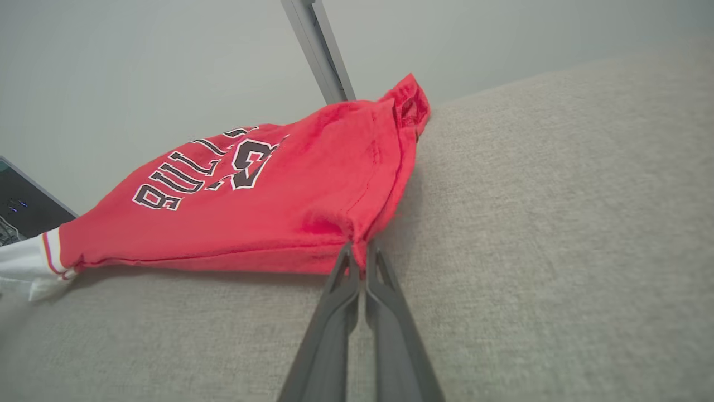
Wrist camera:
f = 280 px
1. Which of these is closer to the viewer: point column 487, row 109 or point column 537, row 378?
point column 537, row 378
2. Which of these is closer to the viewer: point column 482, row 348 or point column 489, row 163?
point column 482, row 348
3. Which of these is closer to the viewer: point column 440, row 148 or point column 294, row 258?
point column 294, row 258
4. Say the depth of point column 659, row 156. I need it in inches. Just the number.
5.2
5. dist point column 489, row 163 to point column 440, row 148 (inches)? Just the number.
1.7
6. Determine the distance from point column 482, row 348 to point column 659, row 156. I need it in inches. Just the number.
5.5
